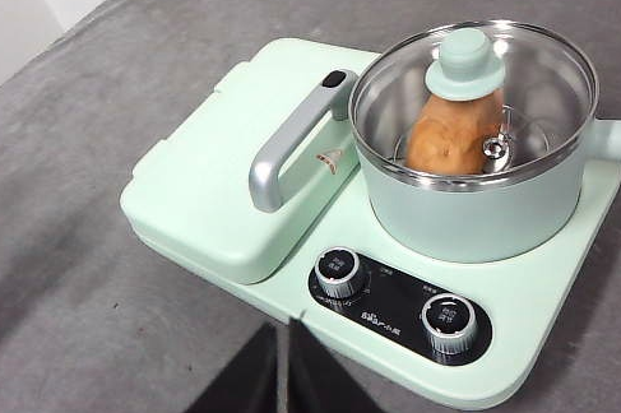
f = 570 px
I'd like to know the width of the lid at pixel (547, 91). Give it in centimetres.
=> Roughly 10.6 centimetres
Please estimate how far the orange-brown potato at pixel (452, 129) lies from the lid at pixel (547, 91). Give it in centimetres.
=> Roughly 7.8 centimetres
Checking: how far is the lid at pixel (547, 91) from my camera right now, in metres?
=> Roughly 0.397 metres
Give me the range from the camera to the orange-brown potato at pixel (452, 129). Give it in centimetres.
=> Roughly 38.0 centimetres
